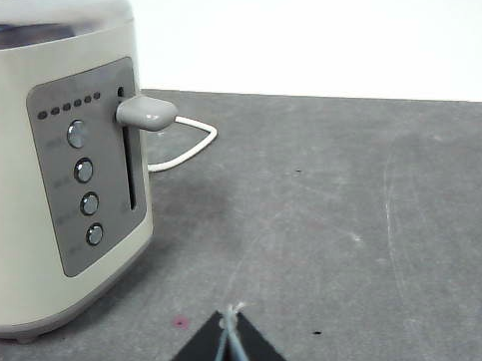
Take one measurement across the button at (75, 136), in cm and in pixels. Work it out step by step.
True size ≈ 1.4 cm
Endpoints: (73, 145), (81, 121)
Apparent size = √((81 − 73)² + (145 − 121)²) = 25 px
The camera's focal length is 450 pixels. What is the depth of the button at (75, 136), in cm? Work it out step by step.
Distance = focal length × true size / apparent size = 450 × 1.4 / 25 = 25.2 cm
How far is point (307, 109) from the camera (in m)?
0.688
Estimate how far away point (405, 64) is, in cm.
69.9
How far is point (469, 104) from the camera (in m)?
0.722
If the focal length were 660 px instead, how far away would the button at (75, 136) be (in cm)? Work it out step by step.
Distance = focal length × true size / apparent size = 660 × 1.4 / 25 = 37.0 cm
